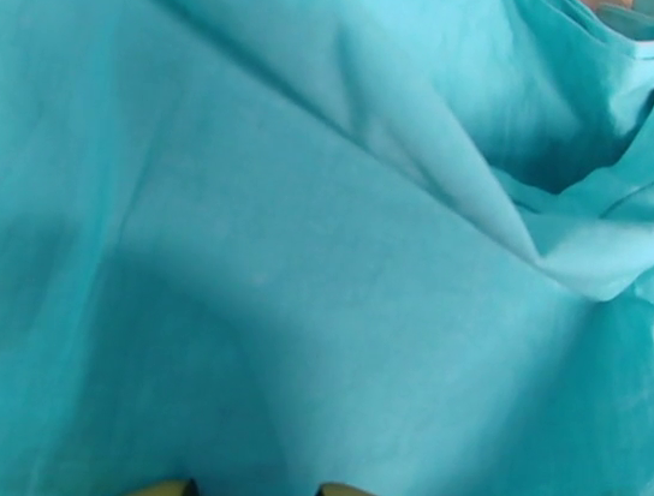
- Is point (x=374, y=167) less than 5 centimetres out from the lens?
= no
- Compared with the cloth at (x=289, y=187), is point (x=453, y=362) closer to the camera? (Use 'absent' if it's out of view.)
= no
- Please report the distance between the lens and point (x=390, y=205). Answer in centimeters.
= 10.6
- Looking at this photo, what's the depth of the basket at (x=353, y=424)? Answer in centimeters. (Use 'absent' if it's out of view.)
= absent
